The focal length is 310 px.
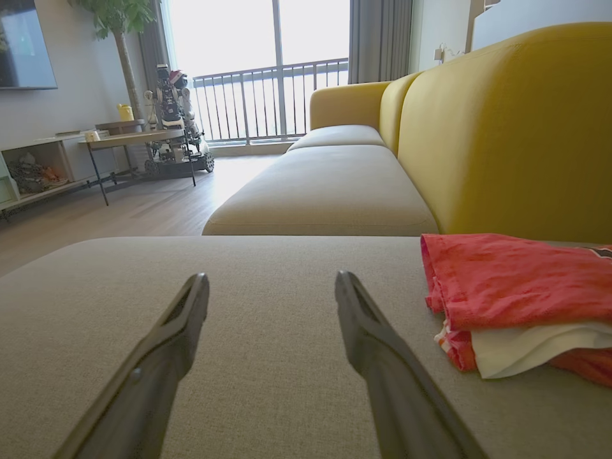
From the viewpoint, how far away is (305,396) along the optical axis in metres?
0.238

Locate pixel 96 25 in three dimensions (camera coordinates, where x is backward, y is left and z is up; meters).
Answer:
(-2.923, 2.030, 2.002)

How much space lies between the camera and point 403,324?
1.003 feet

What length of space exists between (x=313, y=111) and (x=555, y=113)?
8.383 feet

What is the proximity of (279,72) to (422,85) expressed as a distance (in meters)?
3.048

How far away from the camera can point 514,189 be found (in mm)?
620

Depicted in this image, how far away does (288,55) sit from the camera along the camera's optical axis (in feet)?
12.402

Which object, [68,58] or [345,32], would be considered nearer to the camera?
[68,58]

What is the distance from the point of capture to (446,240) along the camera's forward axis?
0.353 metres

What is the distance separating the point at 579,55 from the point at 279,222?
587mm

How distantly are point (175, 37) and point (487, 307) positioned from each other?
460.3 cm

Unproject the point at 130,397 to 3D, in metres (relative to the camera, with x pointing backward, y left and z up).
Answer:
(-0.058, 0.036, -0.035)

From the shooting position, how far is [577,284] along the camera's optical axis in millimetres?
259

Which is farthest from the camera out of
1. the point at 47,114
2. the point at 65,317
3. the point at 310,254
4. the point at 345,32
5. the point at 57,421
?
the point at 345,32

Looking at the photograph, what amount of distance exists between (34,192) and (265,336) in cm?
263.6

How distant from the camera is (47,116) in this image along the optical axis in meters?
2.436

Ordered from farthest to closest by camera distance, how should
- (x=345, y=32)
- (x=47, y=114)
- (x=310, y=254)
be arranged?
(x=345, y=32) → (x=47, y=114) → (x=310, y=254)

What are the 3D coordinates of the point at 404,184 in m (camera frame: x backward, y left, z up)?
(-0.941, -0.275, 0.125)

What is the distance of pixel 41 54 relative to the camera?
235.2cm

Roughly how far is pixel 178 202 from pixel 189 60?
2629 millimetres

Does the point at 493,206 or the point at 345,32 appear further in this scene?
the point at 345,32

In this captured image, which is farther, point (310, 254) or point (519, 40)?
point (519, 40)

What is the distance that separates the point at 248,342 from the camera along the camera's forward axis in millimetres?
290
